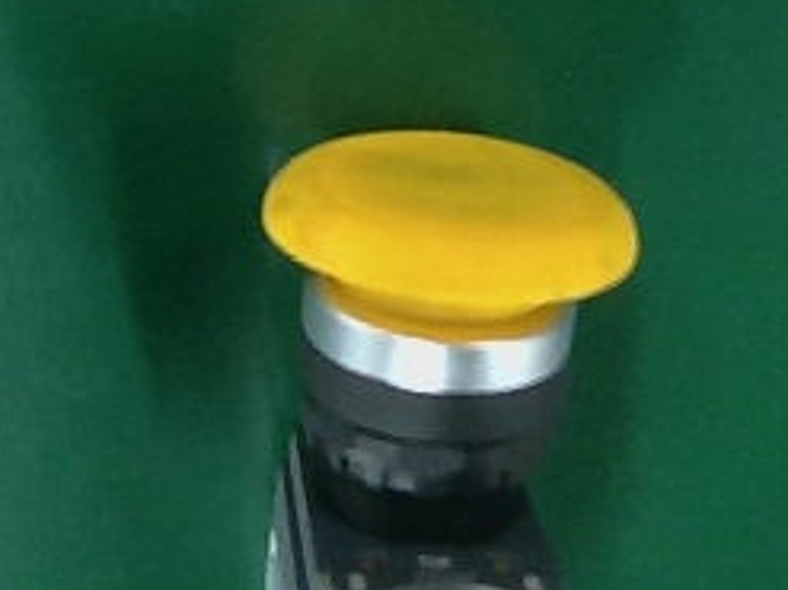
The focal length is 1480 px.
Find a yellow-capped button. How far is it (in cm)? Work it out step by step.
Position in the image: (451, 234)
Edges: (269, 234), (636, 234)
Apparent span = 636 - 269 = 367 px
True span ≈ 4.0 cm
Distance = focal length * true span / apparent span = 1480 * 4.0 / 367 = 16.1 cm
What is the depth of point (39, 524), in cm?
18.4
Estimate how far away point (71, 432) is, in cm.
18.1
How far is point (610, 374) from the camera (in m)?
0.185
